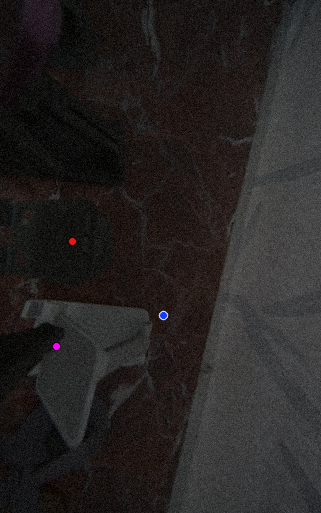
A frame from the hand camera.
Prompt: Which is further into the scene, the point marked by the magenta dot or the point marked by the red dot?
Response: point marked by the magenta dot

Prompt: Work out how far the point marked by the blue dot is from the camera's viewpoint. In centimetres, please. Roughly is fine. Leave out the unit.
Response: 24

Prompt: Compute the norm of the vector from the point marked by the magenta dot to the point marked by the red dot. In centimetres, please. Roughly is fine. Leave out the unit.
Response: 9

